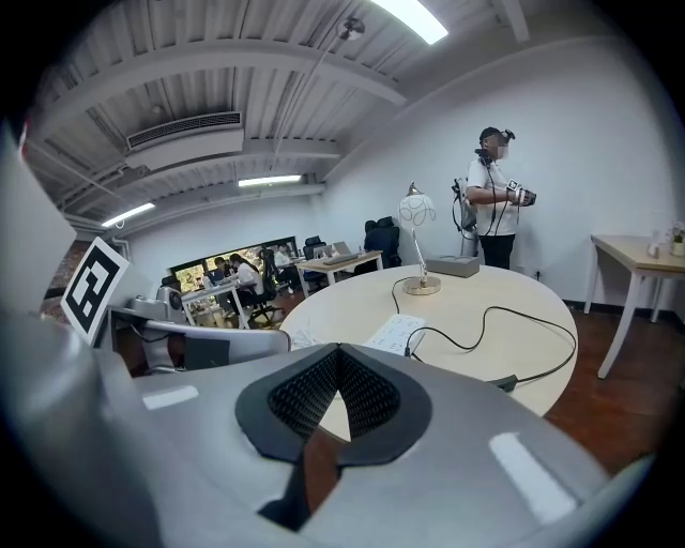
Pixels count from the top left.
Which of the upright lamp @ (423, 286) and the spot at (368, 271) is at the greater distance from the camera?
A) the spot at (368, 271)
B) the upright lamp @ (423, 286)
A

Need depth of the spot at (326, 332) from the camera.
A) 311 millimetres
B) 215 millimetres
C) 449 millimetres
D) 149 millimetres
C

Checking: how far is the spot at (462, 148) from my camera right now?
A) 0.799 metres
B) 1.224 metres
B

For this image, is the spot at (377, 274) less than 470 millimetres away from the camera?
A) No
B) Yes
A

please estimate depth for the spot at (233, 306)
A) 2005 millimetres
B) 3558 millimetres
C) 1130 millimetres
A

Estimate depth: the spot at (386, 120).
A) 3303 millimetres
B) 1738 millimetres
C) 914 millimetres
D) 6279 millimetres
B

